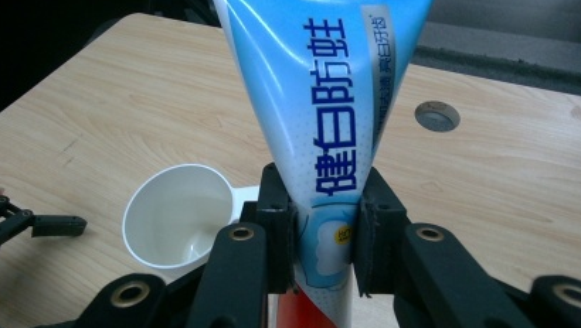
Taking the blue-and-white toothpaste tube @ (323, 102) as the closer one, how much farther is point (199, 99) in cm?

approximately 33.3 cm

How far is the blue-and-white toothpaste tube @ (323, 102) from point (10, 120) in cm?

approximately 51.4 cm

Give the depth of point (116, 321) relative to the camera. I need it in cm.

approximately 5.0 cm

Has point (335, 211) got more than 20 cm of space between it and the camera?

no

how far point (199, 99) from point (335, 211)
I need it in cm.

approximately 36.3 cm

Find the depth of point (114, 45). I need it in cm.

approximately 49.8 cm

